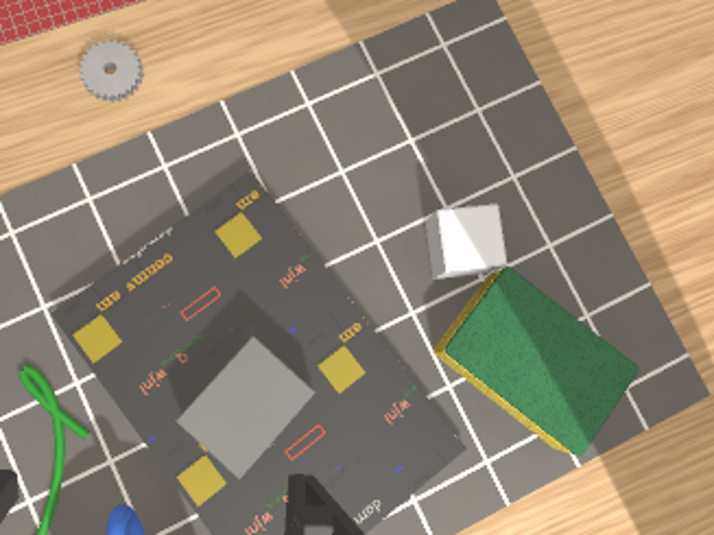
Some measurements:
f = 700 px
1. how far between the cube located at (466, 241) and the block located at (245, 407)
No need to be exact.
Approx. 164 mm
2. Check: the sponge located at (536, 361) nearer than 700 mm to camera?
Yes
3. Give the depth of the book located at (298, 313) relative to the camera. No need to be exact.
Approx. 438 mm
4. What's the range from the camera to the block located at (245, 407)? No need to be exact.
Approx. 396 mm
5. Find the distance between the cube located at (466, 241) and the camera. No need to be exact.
Approx. 430 mm
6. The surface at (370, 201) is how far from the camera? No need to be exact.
Approx. 467 mm
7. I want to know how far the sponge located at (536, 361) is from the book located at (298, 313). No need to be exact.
Approx. 147 mm
